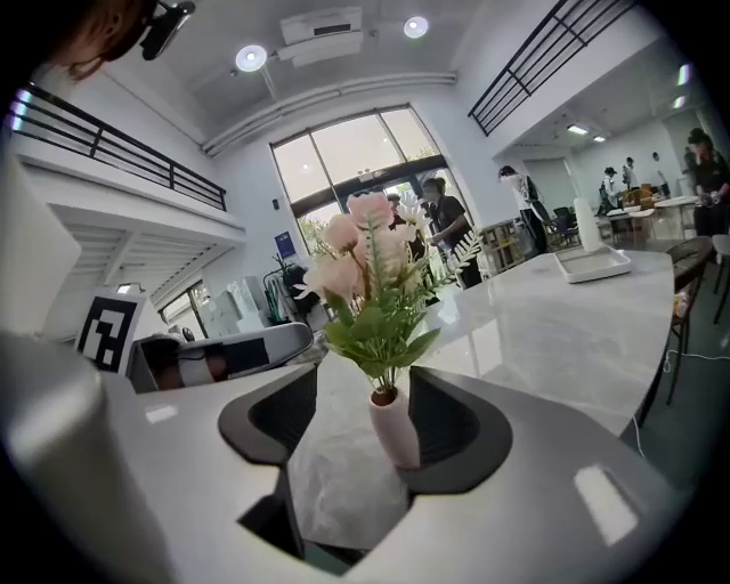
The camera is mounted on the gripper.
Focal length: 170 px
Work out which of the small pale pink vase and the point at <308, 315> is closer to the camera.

small pale pink vase

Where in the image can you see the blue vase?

Blue vase not found

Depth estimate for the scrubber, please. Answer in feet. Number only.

Not in view

